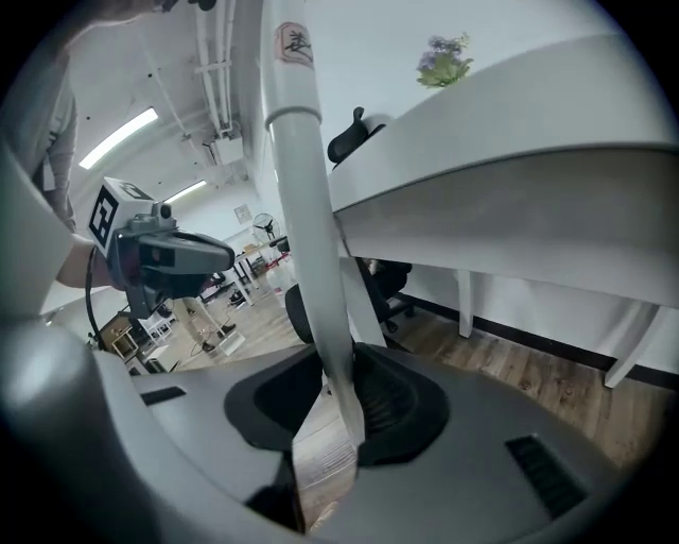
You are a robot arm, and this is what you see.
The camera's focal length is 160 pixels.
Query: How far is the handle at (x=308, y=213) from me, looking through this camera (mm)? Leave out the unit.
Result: 69
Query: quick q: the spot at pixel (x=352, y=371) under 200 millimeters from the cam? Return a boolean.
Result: true
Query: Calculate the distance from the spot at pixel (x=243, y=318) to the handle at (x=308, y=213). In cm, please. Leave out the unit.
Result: 248
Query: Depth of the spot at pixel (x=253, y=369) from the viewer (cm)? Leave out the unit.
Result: 6
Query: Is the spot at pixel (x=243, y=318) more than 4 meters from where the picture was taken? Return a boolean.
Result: false
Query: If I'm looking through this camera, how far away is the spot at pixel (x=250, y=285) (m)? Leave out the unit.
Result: 3.55
